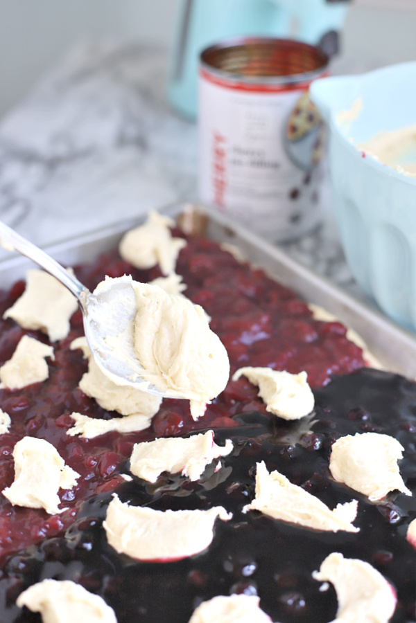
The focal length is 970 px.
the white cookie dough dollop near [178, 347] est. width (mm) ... 34
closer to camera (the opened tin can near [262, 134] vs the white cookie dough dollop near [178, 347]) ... white cookie dough dollop
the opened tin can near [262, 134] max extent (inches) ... 5
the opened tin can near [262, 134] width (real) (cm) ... 7
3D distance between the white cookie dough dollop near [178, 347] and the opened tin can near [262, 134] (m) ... 0.16
